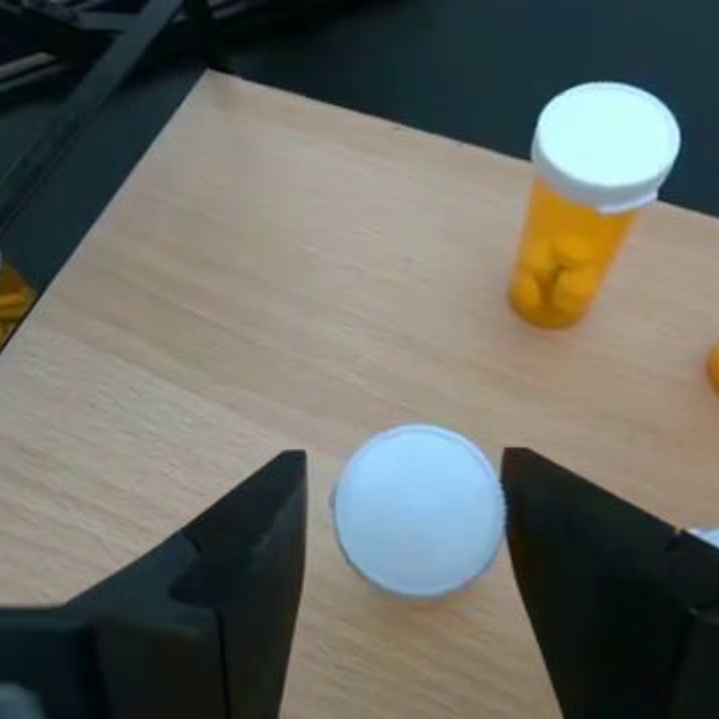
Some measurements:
Operator: To hide the orange medicine bottle at (606, 136), which half of the photo should you cover, the left or right?
(a) left
(b) right
Robot: b
Operator: Measuring how far the orange medicine bottle at (606, 136) is from the white cap at (420, 506), with the tape's end hooked on the white cap at (420, 506), which way does the tape run across the photo: left or right?
(a) right
(b) left
Robot: a
Operator: When handing tools across in bottom-to-top image order, which of the white cap at (420, 506) or the orange medicine bottle at (606, 136) passes over first?
(a) the orange medicine bottle
(b) the white cap
Robot: b
Operator: Plotting raw top-origin pixel (x, y) centers on a standard y-up chart, which point sits nearer the chart's bottom, the orange medicine bottle at (606, 136) or the white cap at (420, 506)?
(a) the white cap
(b) the orange medicine bottle
Robot: b
